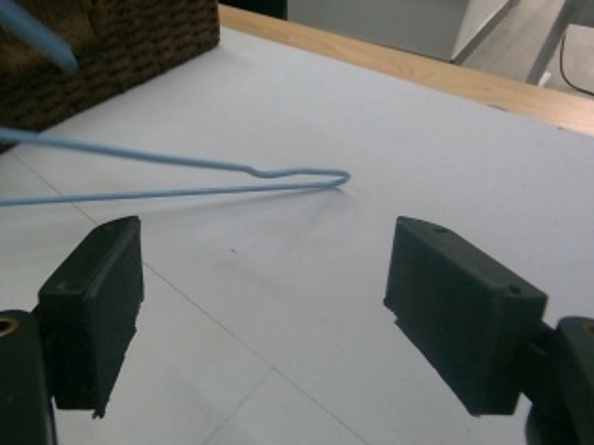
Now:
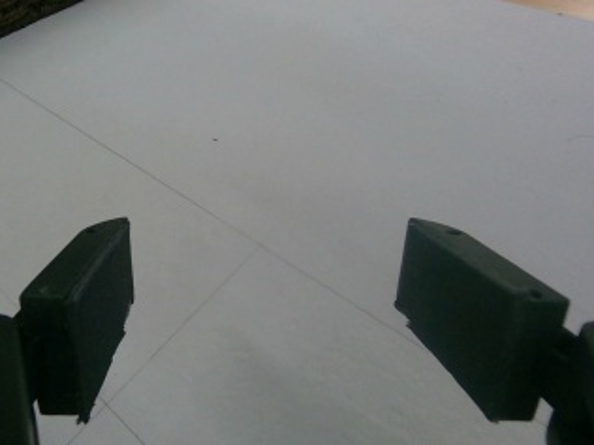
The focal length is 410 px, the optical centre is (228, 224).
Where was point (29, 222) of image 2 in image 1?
hidden
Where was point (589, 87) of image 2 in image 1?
[589, 210]
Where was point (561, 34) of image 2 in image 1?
[561, 151]
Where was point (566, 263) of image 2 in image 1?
hidden
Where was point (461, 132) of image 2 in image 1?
hidden
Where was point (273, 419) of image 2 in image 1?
out of view
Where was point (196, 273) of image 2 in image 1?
[212, 395]
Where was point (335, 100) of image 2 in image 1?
[347, 213]
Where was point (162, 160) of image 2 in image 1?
[184, 271]
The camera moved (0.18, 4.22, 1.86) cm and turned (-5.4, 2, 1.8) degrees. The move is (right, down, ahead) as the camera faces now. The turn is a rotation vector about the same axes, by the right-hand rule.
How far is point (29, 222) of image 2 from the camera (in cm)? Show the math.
Same point in image 1: hidden, so can't triangulate
Depth ≈ 20.9 cm
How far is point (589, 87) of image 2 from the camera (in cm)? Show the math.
Same point in image 1: (589, 210)
Lens distortion: small
With the camera's turn undone = (589, 210) rotated by (5.4, -2, -1.8) degrees = (566, 161)
Disparity in y = 161 − 87 = 74 px
Pixels from centre = 161 − 224 = -63 px
Depth = (focal length × move down − pixels from centre × move ahead) / disparity = (410 × 4.22 − (-63) × 1.86) / 74 = (1730.2 − (-117.18)) / 74 = 1847.38 / 74 = 25.0 cm
